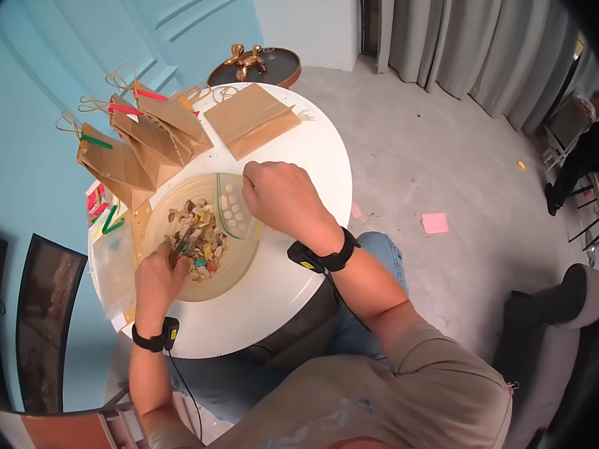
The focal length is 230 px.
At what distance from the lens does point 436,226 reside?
1054 millimetres

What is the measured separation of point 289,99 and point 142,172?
493mm

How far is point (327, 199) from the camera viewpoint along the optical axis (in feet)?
1.640

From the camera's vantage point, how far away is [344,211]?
493mm

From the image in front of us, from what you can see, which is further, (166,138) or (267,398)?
(166,138)

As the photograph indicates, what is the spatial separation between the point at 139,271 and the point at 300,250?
299 mm

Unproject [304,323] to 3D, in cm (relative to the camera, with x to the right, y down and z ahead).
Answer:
(3.0, 46.9, 101.5)

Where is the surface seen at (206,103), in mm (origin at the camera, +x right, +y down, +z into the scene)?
(-323, -429, 684)

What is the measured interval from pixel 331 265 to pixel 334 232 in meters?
0.052

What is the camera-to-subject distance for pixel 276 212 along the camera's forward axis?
29.4 centimetres

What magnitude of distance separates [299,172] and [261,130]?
0.348m

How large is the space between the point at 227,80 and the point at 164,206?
93.9cm

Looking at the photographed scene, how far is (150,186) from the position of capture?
0.554 metres

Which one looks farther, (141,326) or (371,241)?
(371,241)

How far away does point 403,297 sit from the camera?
1.218 feet

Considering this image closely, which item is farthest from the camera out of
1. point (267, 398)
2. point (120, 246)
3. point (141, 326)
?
point (120, 246)

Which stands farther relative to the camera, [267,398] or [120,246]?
[120,246]

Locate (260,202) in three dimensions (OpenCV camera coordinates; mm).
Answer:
(-50, -28, 294)

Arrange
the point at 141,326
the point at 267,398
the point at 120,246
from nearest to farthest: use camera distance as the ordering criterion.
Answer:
the point at 141,326 → the point at 267,398 → the point at 120,246

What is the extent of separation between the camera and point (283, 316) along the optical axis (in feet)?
1.416

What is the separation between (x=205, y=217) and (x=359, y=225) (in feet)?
2.670

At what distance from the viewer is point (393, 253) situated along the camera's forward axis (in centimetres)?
46.9

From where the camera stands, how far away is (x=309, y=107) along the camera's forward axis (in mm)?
611
